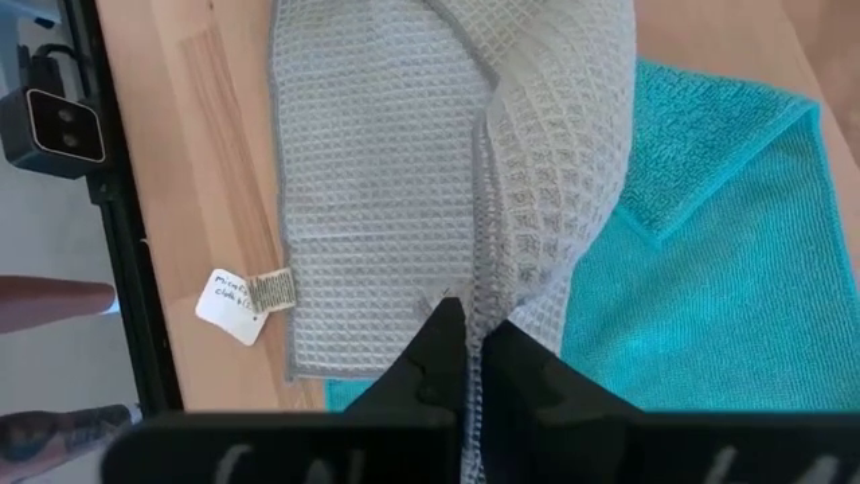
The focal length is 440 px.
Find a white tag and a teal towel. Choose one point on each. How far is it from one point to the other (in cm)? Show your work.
White tag: at (225, 309), depth ~ 29.0 cm
Teal towel: at (712, 327), depth ~ 23.3 cm
Offset in the image plane ~ 28.8 cm
Depth offset = 29.0 - 23.3 = 5.7 cm
Distance = sqrt(offset in the image plane**2 + depth offset**2) = sqrt(28.8**2 + 5.7**2) = 29.4 cm
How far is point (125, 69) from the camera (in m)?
0.323
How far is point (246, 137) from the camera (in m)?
0.298
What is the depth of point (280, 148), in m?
0.286
